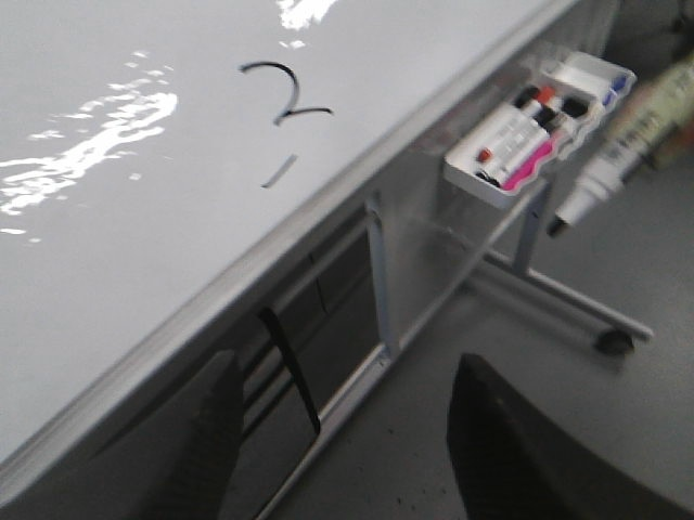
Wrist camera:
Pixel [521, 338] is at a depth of 1181 millimeters.
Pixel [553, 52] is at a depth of 661 millimeters.
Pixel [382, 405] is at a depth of 1108 millimeters.
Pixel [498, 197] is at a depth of 533 millimeters.
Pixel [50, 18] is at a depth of 264 millimeters.
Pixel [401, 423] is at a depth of 1081 millimeters.
